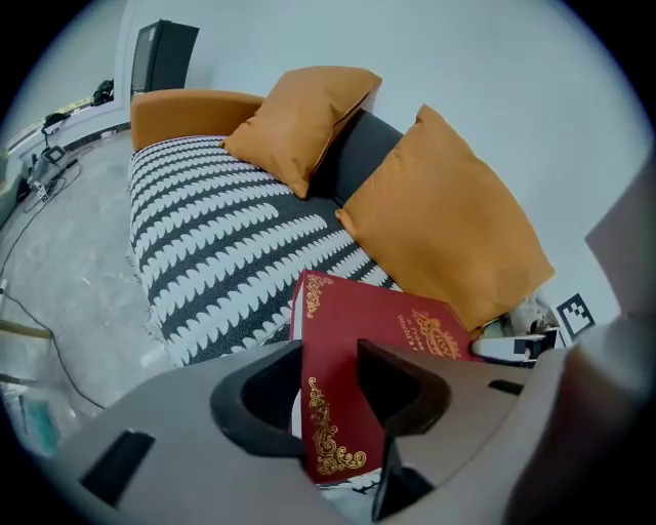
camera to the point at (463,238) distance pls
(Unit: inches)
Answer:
about 10.3 in
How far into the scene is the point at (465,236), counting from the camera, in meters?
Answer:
about 0.258 m
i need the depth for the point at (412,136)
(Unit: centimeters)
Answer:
about 26.5 cm
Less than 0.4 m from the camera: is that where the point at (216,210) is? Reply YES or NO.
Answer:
YES
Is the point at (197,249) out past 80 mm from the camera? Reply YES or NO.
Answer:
YES
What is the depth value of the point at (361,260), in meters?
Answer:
about 0.376 m
